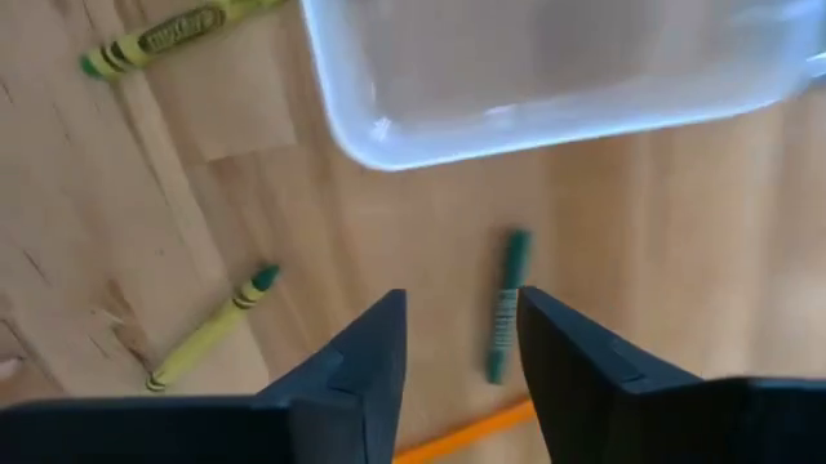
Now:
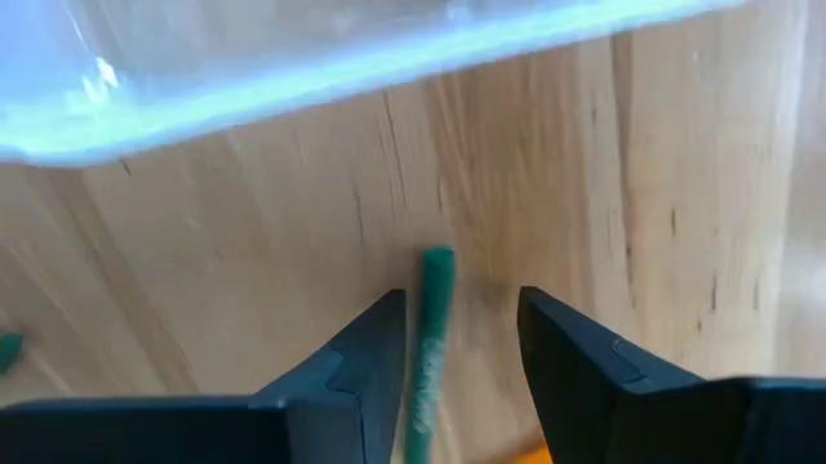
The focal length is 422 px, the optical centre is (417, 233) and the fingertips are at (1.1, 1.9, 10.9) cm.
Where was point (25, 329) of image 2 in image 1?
[278, 264]
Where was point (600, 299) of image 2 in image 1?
[637, 289]
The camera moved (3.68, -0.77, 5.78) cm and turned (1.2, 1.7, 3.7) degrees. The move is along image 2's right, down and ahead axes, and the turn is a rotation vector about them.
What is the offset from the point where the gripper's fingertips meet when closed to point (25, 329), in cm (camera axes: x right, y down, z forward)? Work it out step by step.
Match in image 1: (278, 264)
Lens distortion: small
With the camera's turn undone = (278, 264) rotated by (-1.2, -1.7, -3.7) degrees = (266, 283)
Disparity in x = 266 - 25 = 241 px
Pixels from centre = 266 - 417 = -151 px
Depth = (focal length * move right - pixels from centre * move ahead) / disparity = (422 * 3.68 - (-151) * 5.78) / 241 = (1552.96 - (-872.78)) / 241 = 2425.74 / 241 = 10.1 cm
Right of the camera = (x - centre x) * depth / focal length = (25 - 417) * 10.1 / 422 = -9.4 cm
Down from the camera = (y - centre y) * depth / focal length = (329 - 233) * 10.1 / 422 = 2.3 cm
Offset = (right, down, depth) - fingertips = (-9.4, 2.3, 10.1) - (1.1, 1.9, 10.9) = (-10.5, 0.4, -0.8) cm
Between the fingers? no
